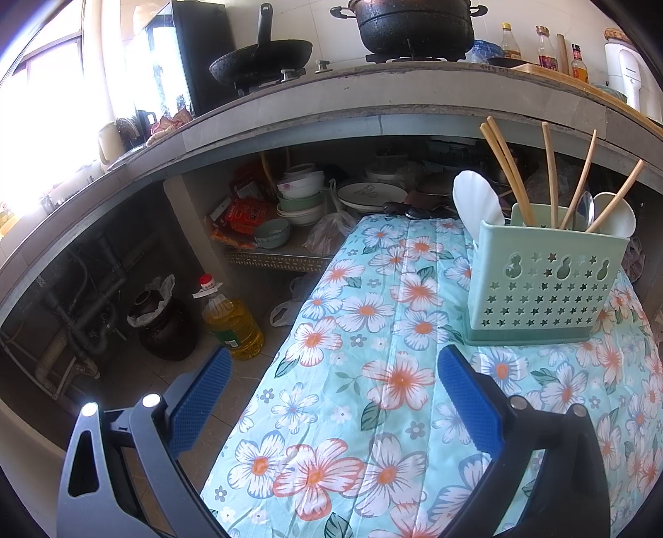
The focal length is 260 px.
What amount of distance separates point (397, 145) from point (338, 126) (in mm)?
467

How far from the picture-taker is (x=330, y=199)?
0.695 metres

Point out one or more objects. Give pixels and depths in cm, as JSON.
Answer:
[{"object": "bench", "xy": [373, 414], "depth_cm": 20.3}]

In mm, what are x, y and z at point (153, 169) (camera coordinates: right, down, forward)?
(-495, -302, 530)

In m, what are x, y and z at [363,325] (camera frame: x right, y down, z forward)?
(0.036, 0.052, 0.283)

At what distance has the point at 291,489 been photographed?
15.4cm

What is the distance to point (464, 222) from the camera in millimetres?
212

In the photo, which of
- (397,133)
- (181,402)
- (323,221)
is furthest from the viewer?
(323,221)

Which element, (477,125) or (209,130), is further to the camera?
(209,130)

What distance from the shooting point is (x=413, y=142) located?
27.34 inches

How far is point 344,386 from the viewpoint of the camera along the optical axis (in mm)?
227

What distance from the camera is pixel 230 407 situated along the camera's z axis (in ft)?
2.406

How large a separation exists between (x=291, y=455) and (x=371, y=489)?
0.076m

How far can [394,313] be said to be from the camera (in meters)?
0.290

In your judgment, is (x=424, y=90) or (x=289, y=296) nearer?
(x=424, y=90)

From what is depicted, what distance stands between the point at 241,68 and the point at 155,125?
318 mm

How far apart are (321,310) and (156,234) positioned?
4.244ft

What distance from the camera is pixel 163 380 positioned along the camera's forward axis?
837 mm
